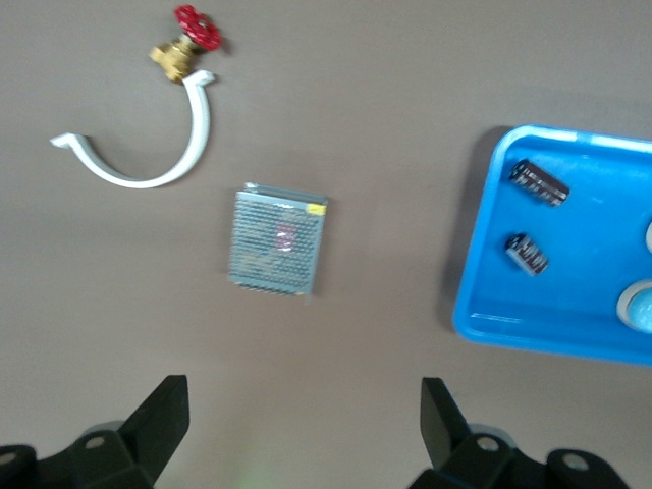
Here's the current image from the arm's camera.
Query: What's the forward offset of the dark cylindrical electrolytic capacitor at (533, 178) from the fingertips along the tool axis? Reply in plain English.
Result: The axial distance from the jaws to the dark cylindrical electrolytic capacitor at (533, 178) is 28.4 cm.
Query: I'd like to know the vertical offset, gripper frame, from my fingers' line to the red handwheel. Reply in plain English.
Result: Seen from the wrist camera, the red handwheel sits off the gripper axis vertically, at 26.8 cm up.
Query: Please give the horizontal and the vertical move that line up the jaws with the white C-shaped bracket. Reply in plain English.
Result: To aim the arm at the white C-shaped bracket, jog it 13.0 cm left and 22.2 cm up.
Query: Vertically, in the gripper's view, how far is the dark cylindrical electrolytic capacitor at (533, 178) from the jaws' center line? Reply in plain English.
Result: To line the gripper up with the dark cylindrical electrolytic capacitor at (533, 178) in its own frame, it must move 11.6 cm up.
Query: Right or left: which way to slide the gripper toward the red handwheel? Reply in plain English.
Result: To grasp the red handwheel, the jaws have to slide left.
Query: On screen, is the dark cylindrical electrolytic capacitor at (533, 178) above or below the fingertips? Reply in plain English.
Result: In the shot, the dark cylindrical electrolytic capacitor at (533, 178) is above the fingertips.
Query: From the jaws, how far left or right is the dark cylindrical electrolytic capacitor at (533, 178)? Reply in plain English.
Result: The TCP must translate sideways to align with the dark cylindrical electrolytic capacitor at (533, 178), by 23.7 cm right.
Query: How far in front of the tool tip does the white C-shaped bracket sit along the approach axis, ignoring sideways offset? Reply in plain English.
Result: Looking down the gripper's axis, the fingertips are behind the white C-shaped bracket by 28.1 cm.
